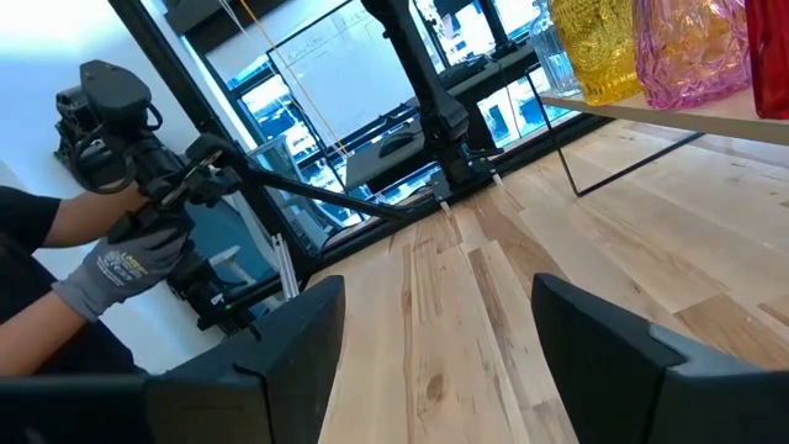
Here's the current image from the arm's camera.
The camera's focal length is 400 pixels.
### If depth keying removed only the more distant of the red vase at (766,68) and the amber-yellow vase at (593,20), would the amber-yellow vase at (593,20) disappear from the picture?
yes

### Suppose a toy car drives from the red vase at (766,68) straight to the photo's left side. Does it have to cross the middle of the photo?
yes

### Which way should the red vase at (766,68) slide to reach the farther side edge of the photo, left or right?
left

